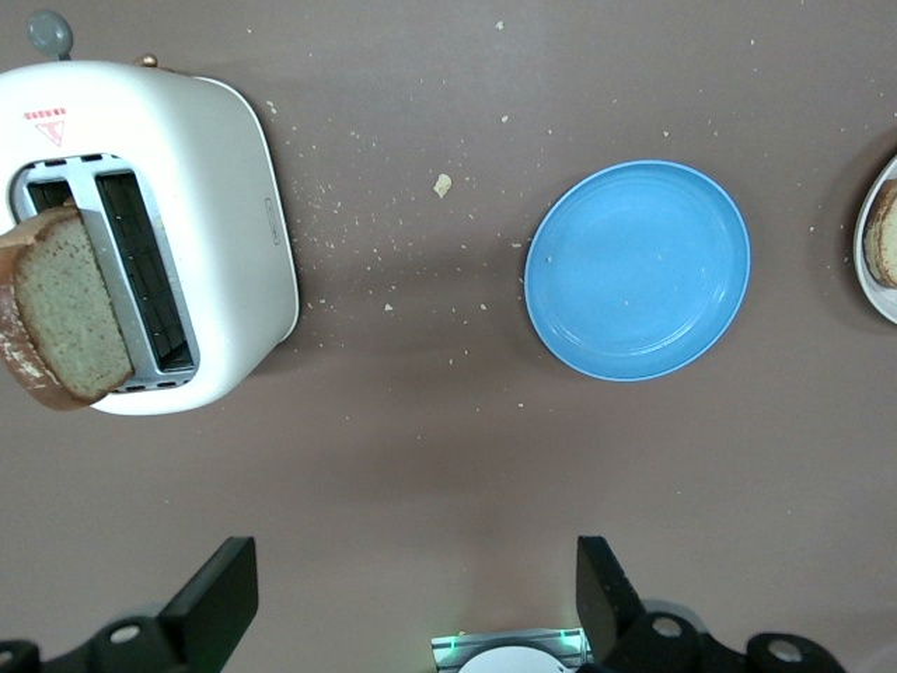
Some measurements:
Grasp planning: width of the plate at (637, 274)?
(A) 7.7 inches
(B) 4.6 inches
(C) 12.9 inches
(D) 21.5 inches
(A)
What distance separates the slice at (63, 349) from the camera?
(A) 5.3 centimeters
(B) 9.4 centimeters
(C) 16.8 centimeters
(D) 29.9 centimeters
(D)
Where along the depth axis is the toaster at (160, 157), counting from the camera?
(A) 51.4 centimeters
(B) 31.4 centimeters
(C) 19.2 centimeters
(B)
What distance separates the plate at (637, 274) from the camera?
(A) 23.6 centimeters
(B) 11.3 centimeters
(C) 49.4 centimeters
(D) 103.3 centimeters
(C)
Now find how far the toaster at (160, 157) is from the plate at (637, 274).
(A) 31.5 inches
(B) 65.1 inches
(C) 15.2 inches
(C)
